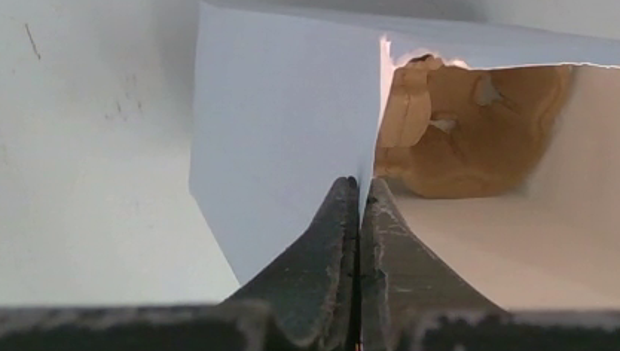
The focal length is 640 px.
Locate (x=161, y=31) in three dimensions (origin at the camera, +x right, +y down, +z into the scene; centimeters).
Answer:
(-9.9, -9.6, 43.0)

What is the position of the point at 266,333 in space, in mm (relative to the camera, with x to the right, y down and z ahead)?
(-2, 9, 38)

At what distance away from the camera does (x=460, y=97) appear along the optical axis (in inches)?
15.83

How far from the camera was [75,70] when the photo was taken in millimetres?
431

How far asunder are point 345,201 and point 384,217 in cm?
1.3

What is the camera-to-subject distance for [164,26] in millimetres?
429

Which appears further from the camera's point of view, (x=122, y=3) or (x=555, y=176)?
(x=122, y=3)

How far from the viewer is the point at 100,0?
42.7cm

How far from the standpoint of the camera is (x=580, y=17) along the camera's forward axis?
0.432 meters

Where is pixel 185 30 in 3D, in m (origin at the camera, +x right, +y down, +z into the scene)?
(-0.083, -0.098, 0.430)

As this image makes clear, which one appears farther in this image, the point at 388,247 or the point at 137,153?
the point at 137,153

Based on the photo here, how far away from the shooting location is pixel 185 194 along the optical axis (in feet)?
1.442

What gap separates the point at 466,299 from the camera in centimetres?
8.1

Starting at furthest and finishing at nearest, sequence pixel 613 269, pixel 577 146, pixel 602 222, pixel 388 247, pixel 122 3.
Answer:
pixel 122 3
pixel 577 146
pixel 602 222
pixel 613 269
pixel 388 247

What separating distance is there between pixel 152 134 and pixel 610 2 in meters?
0.334

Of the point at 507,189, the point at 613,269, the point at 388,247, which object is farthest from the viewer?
the point at 507,189

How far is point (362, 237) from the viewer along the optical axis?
0.110m

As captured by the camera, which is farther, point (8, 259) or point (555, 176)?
point (8, 259)

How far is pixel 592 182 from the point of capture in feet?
1.129

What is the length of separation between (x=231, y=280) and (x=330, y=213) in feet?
1.109

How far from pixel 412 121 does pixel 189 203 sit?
0.160 metres

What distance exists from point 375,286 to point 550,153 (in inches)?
12.81

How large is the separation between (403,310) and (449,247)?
0.245 m
